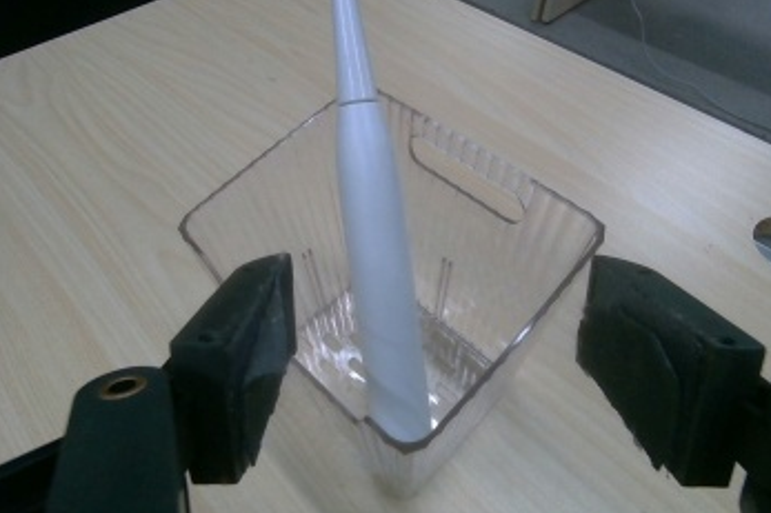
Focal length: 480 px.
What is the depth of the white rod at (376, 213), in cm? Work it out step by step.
Physical size ≈ 2.2 cm
Edge pixels: (342, 218), (402, 210)
Apparent size = √((402 − 342)² + (218 − 210)²) = 61 px
Distance = focal length × physical size ÷ apparent size = 480 × 2.2 ÷ 61 = 17.3 cm
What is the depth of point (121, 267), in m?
0.279
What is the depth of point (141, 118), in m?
0.358
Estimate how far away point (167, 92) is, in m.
0.377
